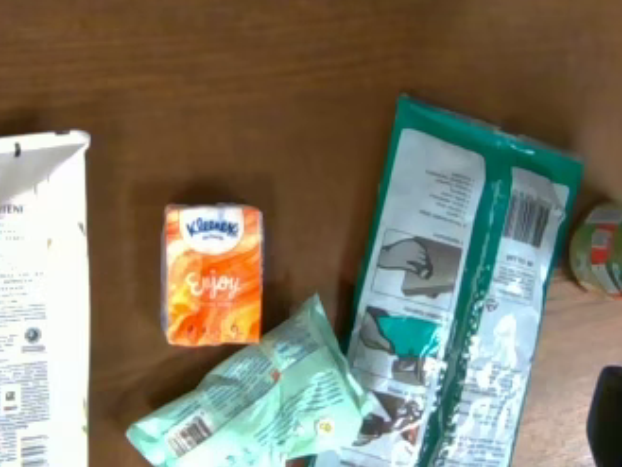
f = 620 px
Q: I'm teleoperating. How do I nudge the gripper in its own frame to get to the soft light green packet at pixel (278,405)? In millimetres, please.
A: left: 6, down: 179 and forward: 175
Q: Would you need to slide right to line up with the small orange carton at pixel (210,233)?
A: No
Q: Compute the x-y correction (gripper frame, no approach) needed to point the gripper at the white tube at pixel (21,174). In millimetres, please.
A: left: 136 and down: 58
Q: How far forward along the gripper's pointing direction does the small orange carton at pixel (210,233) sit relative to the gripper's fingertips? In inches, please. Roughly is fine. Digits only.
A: 9
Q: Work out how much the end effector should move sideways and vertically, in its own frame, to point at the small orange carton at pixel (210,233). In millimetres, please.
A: left: 43 and down: 96
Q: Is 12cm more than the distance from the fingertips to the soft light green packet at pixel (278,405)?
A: No
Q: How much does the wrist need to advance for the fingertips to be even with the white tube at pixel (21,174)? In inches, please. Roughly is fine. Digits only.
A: 8
